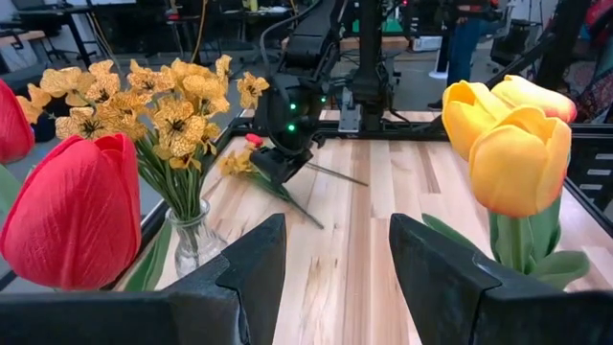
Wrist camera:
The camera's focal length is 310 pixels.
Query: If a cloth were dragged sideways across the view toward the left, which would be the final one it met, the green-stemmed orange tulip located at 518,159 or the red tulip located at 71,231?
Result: the red tulip
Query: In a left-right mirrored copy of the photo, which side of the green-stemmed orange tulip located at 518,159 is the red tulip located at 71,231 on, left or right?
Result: right
